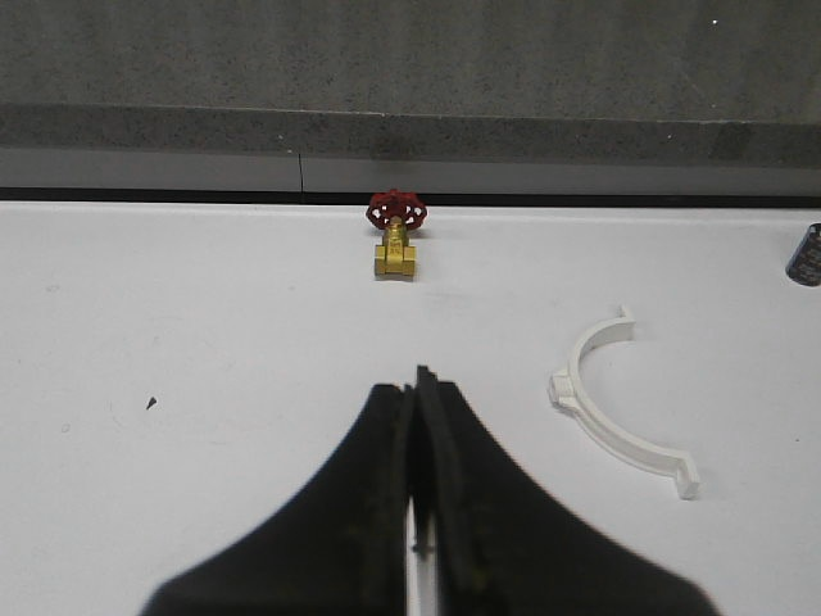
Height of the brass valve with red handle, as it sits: 41 millimetres
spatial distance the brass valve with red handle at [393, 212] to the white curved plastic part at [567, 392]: 218 millimetres
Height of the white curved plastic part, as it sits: 18 millimetres
